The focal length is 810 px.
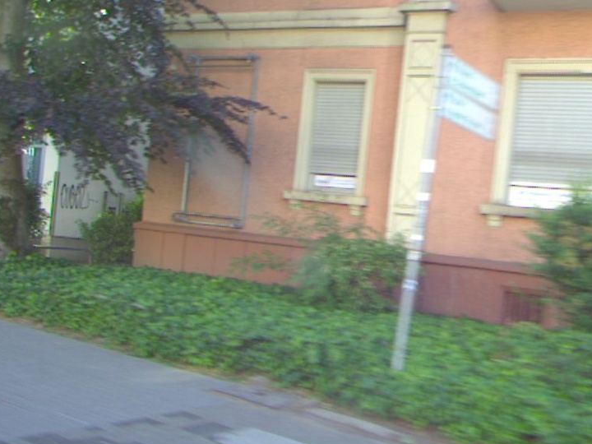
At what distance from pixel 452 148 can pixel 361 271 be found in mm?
2708

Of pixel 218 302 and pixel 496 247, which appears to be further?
pixel 496 247

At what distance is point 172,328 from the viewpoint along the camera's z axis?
8.92 m

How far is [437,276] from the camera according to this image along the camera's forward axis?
11.9m

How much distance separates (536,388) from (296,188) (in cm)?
846

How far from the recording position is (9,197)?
43.2 ft

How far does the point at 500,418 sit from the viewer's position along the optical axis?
18.9ft

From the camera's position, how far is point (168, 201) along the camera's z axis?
15.8 metres

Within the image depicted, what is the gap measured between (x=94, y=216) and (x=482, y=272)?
13.0m

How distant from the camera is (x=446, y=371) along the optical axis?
6.70 meters

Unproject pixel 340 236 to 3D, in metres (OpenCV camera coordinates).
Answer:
(0.63, 0.19, 11.15)

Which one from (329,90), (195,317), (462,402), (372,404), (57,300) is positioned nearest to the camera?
(462,402)

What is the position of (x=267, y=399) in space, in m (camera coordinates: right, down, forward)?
(-0.24, 1.49, 7.07)

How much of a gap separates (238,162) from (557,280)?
8018 mm

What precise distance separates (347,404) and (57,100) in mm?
8144

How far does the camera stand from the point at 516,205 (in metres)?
11.5

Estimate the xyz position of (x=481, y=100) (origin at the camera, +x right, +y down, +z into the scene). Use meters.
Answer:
(1.67, -1.05, 7.23)

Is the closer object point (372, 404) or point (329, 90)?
point (372, 404)

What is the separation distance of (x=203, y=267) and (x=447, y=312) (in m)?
5.17

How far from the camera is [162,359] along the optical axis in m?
8.64

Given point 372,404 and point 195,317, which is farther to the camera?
point 195,317

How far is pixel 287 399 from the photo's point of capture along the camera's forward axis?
23.3 feet

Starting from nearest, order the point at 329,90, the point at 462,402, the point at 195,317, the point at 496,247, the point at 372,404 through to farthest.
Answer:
the point at 462,402, the point at 372,404, the point at 195,317, the point at 496,247, the point at 329,90
